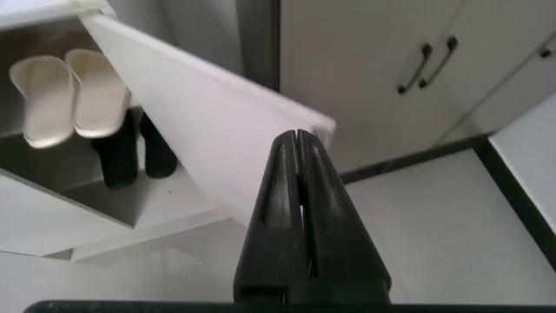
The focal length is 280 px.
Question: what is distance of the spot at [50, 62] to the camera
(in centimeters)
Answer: 51.3 cm

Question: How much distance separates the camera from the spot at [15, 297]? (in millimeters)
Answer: 902 mm

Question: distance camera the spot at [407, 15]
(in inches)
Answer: 14.9 in

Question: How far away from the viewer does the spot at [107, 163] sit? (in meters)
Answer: 0.697 m

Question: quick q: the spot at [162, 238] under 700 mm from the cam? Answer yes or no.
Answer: no

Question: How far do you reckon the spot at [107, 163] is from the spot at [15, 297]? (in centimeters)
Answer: 63.6 cm

